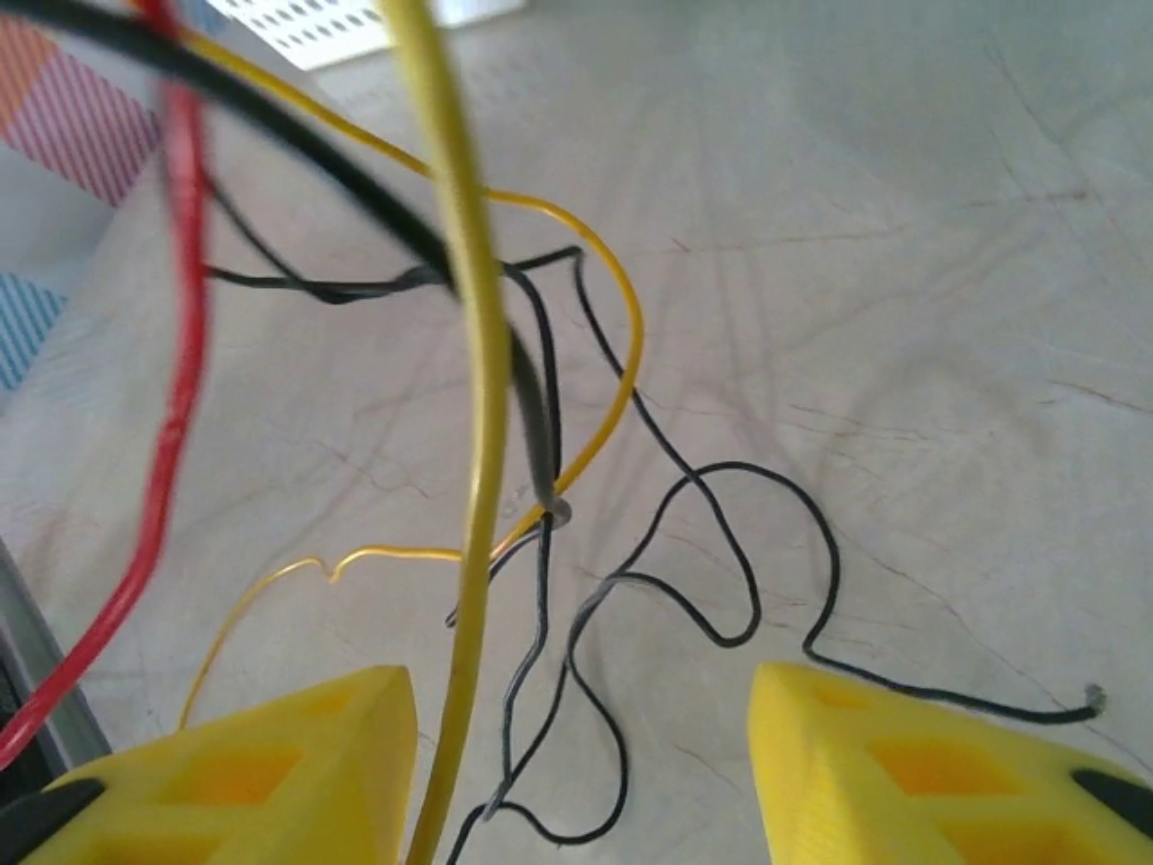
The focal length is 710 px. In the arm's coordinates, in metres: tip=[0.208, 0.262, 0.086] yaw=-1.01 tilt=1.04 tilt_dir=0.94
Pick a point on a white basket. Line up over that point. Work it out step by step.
White basket: at (314, 35)
Going straight down, the gripper lands at: (771, 735)
Offset right in the image ≈ -0.189 m
Offset up in the image ≈ 0.354 m
Image right, in the arm's axes = (cos(yaw), sin(yaw)) = (cos(-1.01), sin(-1.01)) = (0.532, -0.847)
Image up, in the arm's axes = (-sin(yaw), cos(yaw)) = (0.847, 0.532)
Move = offset right * image right + offset up * image up = -0.189 * (0.532, -0.847) + 0.354 * (0.847, 0.532) = (0.199, 0.348) m
Goal = tip + move = (0.208, 0.262) + (0.199, 0.348) = (0.407, 0.610) m
Distance to move = sqrt(0.199^2 + 0.348^2) = 0.401 m
Already lined up (within 0.02 m)? 0.401 >= 0.02, so no
